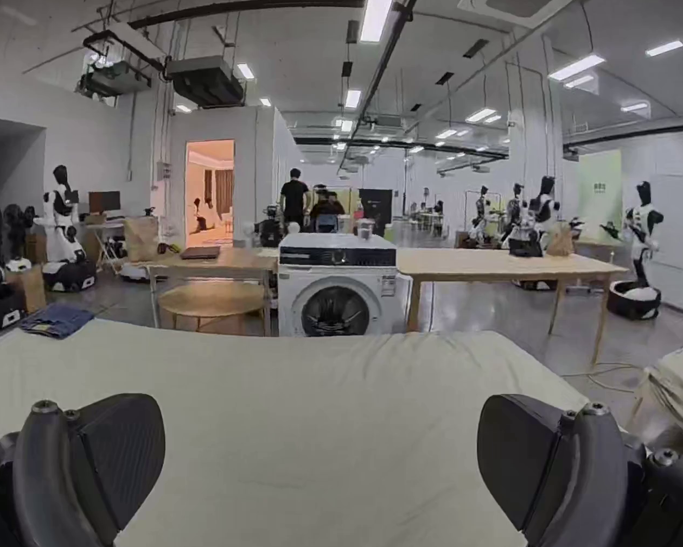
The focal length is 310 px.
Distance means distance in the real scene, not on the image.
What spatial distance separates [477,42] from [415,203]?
4484 mm

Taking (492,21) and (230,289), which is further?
(492,21)

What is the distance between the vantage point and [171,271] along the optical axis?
149.0 centimetres

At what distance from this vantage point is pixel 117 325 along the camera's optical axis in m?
1.012

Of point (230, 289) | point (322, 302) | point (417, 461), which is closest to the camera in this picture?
point (417, 461)

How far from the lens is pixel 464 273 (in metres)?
1.476

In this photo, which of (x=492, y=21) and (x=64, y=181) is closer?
(x=64, y=181)

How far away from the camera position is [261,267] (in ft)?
4.955

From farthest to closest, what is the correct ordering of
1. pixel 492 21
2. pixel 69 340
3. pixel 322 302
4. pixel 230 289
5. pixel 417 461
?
pixel 492 21
pixel 230 289
pixel 322 302
pixel 69 340
pixel 417 461

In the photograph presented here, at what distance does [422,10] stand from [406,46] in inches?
65.75

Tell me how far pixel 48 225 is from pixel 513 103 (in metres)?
8.425

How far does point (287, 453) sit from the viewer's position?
1.795ft

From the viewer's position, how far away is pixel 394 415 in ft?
2.239

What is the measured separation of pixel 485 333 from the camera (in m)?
1.146

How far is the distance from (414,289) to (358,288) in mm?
299

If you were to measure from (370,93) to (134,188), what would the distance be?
550.4cm

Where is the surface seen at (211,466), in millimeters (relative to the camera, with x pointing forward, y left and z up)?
(478, 237, -372)

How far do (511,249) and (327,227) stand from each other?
389.6cm

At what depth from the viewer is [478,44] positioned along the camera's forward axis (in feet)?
18.431

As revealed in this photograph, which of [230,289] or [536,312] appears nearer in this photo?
[230,289]

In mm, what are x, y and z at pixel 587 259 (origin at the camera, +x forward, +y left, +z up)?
(1936, -1936, 71)

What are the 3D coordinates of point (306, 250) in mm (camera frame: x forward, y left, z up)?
(1453, 167, 108)

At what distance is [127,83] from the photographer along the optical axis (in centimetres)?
396.8
